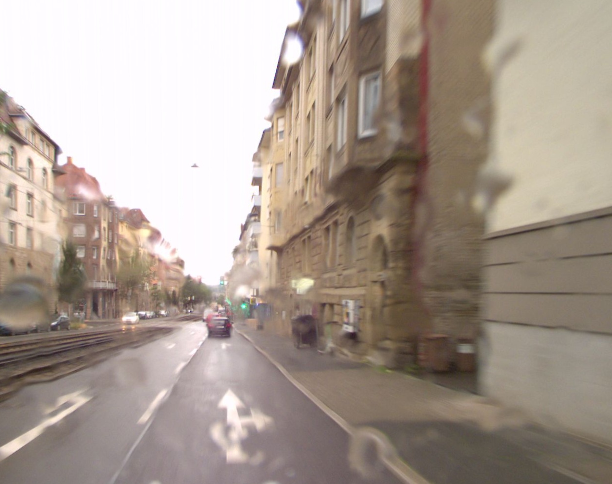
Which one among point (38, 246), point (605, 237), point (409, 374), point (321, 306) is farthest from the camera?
point (38, 246)

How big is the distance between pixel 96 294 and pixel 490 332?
229 feet

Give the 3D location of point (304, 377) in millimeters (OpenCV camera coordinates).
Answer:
(-98, 3084, 10818)

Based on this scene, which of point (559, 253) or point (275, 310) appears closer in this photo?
point (559, 253)

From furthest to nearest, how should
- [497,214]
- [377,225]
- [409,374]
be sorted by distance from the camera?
[377,225]
[409,374]
[497,214]

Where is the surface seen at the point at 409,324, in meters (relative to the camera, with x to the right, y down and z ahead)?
(2.46, 2.09, 12.50)

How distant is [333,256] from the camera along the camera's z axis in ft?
65.5

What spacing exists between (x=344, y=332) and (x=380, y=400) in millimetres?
9266

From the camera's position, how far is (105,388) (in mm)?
8807

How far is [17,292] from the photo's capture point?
3895 cm

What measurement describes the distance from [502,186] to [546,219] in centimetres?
131

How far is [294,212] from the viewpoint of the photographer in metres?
31.0

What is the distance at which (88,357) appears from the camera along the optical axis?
51.5 feet

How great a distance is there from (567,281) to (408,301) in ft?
20.6

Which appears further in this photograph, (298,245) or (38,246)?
(38,246)

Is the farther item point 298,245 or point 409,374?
point 298,245

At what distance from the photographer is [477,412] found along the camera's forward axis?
7086mm

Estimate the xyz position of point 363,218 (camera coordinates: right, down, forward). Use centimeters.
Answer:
(159, -63, 1538)

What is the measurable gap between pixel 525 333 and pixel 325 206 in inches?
531

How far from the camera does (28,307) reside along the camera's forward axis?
42.7 meters

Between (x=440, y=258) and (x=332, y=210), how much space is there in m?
7.46

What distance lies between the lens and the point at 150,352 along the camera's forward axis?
17.3m

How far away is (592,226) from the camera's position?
6.08m
